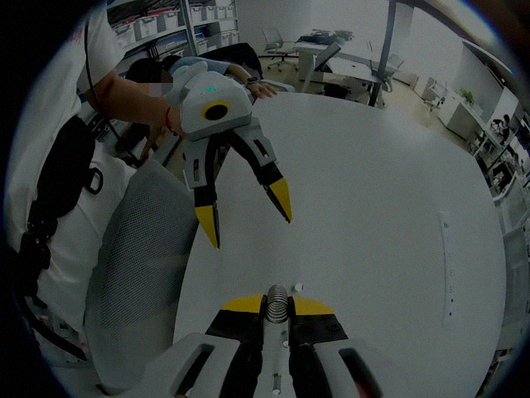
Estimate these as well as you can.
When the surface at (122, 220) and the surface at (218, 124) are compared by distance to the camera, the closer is the surface at (218, 124).
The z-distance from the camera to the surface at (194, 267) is 287 mm.
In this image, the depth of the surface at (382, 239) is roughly 295 mm.
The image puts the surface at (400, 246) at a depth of 285 mm.
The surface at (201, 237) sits 313 mm from the camera.
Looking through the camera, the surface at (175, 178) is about 298 mm away.
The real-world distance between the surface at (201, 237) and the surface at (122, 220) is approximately 155 mm.
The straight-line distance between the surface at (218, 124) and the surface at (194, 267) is 247 mm.
